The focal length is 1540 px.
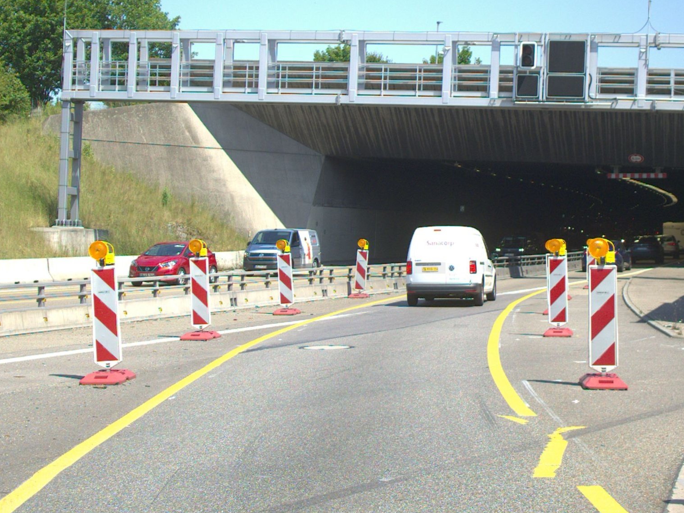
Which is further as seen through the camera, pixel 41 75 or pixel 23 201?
pixel 41 75

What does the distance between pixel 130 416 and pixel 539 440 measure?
3.55 m

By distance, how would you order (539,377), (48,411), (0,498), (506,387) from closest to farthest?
(0,498) → (48,411) → (506,387) → (539,377)

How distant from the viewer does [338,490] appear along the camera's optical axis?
934 centimetres

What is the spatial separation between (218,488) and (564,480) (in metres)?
2.22

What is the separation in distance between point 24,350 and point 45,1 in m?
57.0

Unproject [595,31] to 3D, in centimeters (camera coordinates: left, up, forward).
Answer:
(-925, 817, 5642)

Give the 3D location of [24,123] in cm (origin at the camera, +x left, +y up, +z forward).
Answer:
(1498, 623, 7250)

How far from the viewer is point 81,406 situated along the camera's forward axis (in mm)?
14139

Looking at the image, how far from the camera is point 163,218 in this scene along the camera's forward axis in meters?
70.8

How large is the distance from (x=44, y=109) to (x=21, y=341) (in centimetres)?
5303

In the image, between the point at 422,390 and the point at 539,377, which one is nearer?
the point at 422,390

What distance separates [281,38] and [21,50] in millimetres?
24570

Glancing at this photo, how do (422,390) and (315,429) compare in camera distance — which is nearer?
(315,429)

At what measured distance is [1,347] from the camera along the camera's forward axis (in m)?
21.6

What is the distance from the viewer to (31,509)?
8.71 metres

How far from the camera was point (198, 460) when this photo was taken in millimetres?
10546

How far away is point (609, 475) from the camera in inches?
396

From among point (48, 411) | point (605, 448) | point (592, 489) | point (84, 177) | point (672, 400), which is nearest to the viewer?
point (592, 489)

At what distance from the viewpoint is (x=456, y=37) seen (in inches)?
2279

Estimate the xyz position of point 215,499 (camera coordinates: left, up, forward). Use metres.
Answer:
(0.74, -1.42, 9.06)

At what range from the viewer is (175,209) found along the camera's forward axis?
72.0 meters

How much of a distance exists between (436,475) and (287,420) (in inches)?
125
